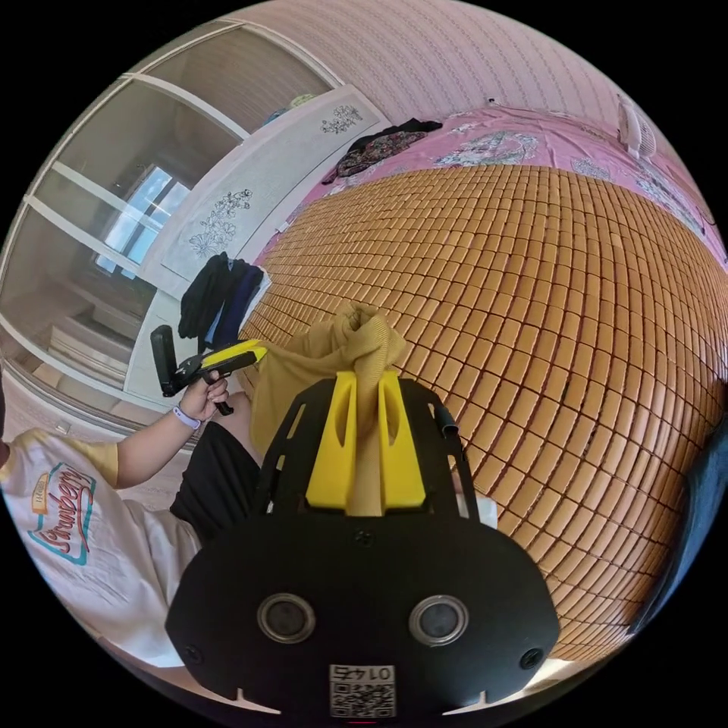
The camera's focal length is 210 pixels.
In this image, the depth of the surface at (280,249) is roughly 71.6 centimetres.
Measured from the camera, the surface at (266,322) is 51.8 centimetres away.
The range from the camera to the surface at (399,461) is 6.9 centimetres.
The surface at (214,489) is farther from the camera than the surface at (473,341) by 7.0 centimetres.
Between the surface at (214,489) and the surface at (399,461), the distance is 40.6 centimetres.
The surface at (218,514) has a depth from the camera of 26.5 centimetres.
